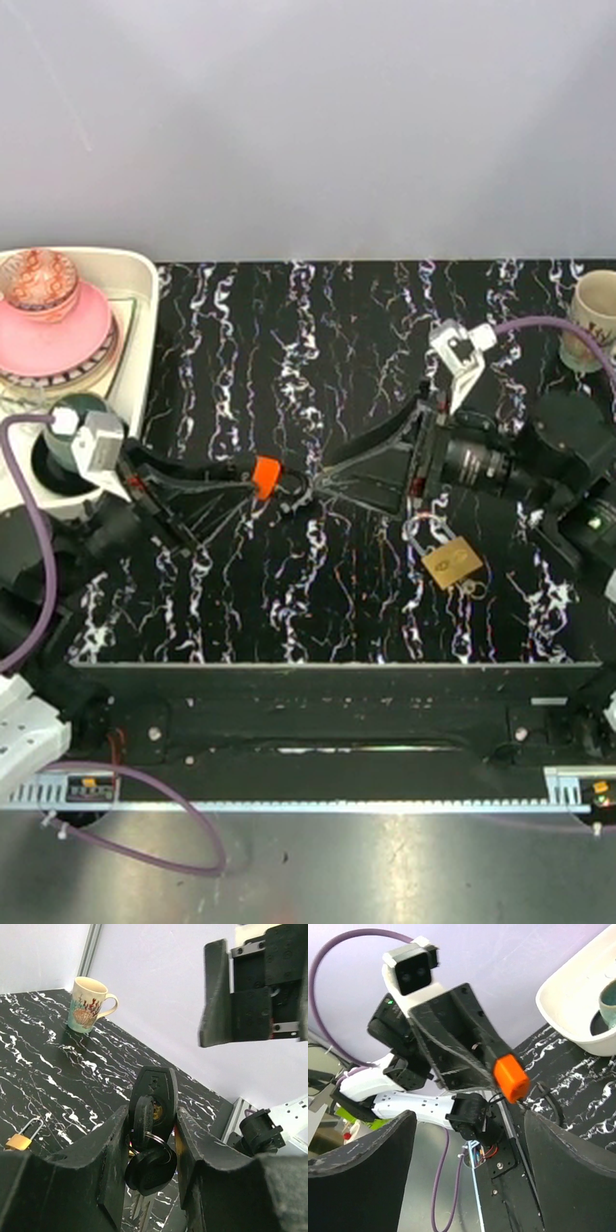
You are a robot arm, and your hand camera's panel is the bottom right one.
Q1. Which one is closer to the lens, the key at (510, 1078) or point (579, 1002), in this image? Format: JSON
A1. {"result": "key at (510, 1078)"}

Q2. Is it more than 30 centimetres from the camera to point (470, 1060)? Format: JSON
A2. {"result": false}

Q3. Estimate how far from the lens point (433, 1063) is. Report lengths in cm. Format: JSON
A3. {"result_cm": 27}

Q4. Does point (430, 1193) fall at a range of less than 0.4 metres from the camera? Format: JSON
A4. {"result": false}

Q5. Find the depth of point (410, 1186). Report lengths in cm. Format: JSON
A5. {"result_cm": 72}

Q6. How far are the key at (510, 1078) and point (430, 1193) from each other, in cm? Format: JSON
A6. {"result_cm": 56}

